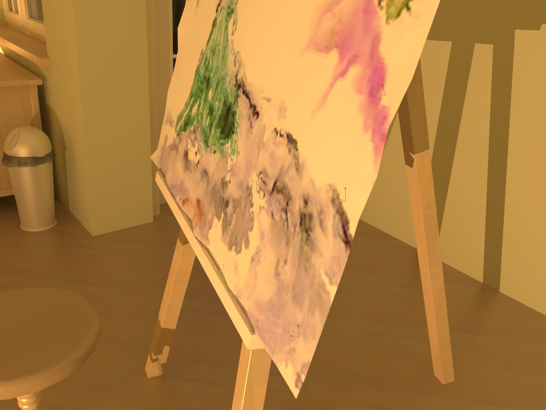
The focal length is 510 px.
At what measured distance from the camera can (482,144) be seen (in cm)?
232

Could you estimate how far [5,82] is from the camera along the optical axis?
2575 mm

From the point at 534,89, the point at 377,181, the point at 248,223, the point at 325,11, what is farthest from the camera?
the point at 377,181

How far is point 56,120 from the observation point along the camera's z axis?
8.94ft

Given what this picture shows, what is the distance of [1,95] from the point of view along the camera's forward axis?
2.63m

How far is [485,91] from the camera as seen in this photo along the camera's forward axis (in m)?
2.26

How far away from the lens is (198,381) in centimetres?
176

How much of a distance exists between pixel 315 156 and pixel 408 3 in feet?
0.82

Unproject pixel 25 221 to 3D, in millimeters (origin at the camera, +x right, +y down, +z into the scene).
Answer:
(-1287, 87, 2631)

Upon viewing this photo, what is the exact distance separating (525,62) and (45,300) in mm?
1997

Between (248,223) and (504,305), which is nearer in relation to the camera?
(248,223)

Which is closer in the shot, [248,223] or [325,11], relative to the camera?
[325,11]

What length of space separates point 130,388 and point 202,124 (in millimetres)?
991

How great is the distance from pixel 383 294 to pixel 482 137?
33.5 inches

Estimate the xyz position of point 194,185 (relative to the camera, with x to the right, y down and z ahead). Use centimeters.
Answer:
(-19, -5, 124)

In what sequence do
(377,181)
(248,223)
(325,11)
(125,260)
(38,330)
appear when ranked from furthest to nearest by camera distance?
1. (377,181)
2. (125,260)
3. (38,330)
4. (248,223)
5. (325,11)

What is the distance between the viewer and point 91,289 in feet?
7.25

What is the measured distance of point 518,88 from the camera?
7.02ft

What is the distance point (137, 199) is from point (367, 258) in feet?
4.13

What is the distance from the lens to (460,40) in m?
2.30

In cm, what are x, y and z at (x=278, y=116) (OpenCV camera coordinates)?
(1, -15, 88)

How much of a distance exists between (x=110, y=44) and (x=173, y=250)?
1027 mm

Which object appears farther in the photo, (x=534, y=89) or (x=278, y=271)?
(x=534, y=89)
